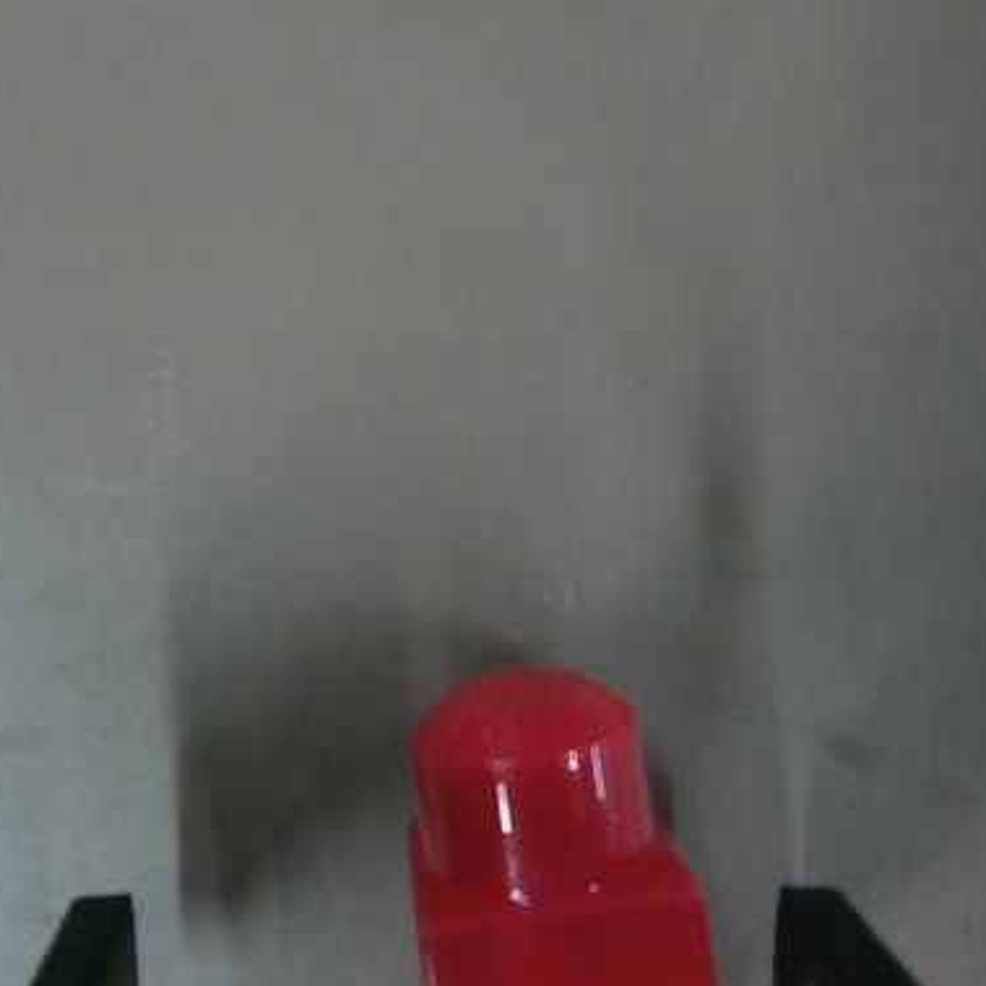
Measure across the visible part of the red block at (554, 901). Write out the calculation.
Actual span ≈ 3.0 cm
Endpoints: (417, 916), (696, 886)
Span in pixels = sqrt((696 - 417)^2 + (916 - 886)^2) = 281 px
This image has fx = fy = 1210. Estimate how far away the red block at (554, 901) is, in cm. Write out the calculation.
Depth = focal length * actual span / span in pixels = 1210 * 3.0 / 281 = 12.9 cm
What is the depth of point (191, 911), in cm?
16.3
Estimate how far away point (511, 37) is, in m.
0.151
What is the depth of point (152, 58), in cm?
15.2
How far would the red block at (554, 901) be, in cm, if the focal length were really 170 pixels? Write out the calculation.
Depth = focal length * actual span / span in pixels = 170 * 3.0 / 281 = 1.8 cm
